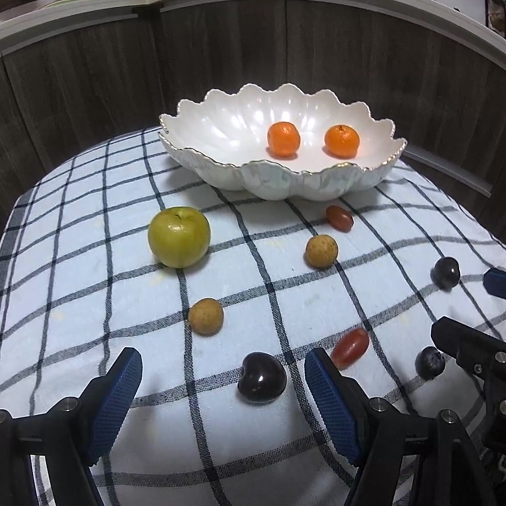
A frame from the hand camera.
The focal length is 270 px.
The white scalloped bowl at <217, 137> and the checked cloth at <200, 468>: distance?
a. 36.8 cm
b. 20.6 cm
c. 65.7 cm
a.

need width of the green apple
a. 4.5 cm
b. 2.6 cm
c. 1.5 cm
a.

Work out whether the small orange fruit at <343, 139> or the dark cherry at <263, 375> is the more distant one.
a. the small orange fruit
b. the dark cherry
a.

Camera distance of the green apple?
a. 25.9 cm
b. 18.2 cm
c. 12.8 cm
b.

